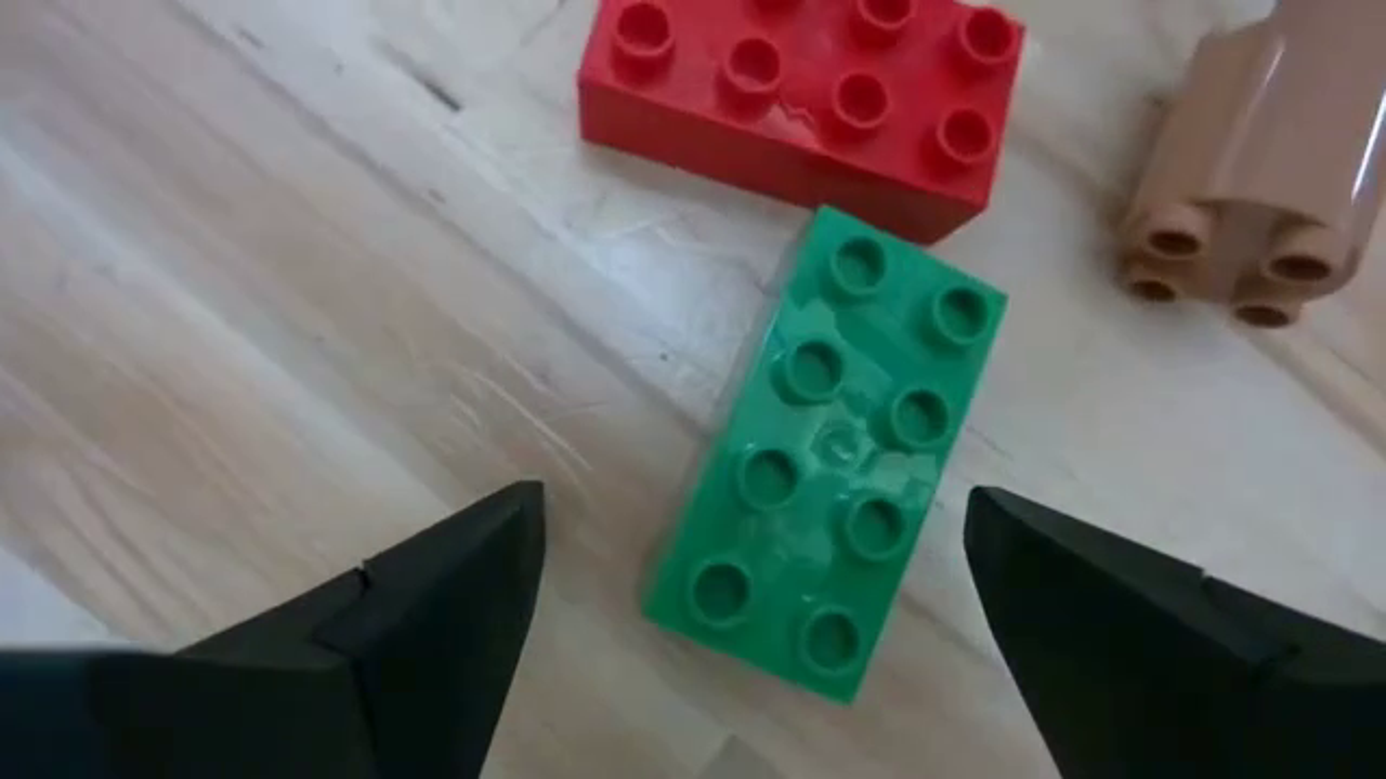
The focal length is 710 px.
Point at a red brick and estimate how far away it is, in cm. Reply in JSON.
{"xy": [802, 100], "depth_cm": 9.4}
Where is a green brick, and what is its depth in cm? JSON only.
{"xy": [834, 487], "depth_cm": 9.0}
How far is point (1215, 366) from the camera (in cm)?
12.3
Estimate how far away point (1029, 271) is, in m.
0.119
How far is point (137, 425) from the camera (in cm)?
9.6
